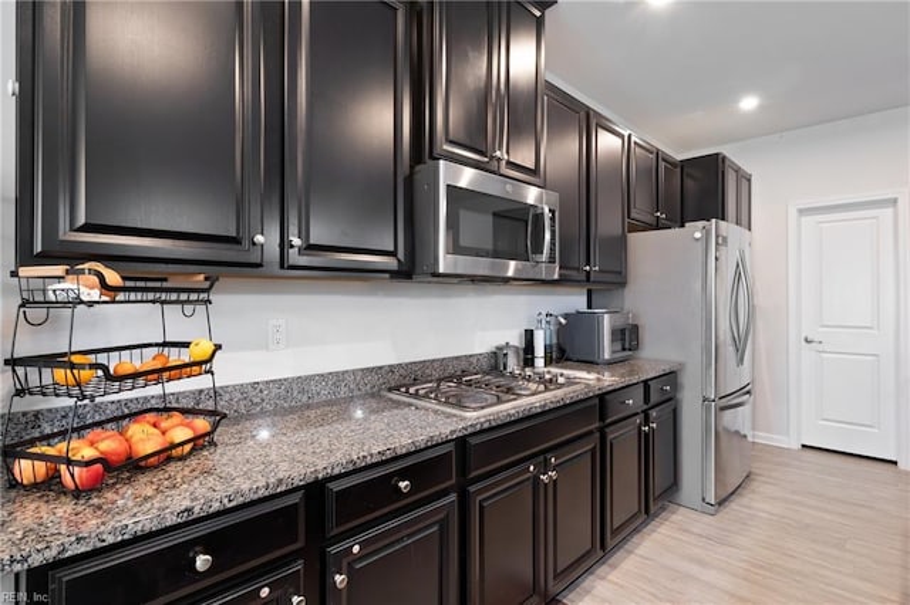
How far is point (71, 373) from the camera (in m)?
0.980
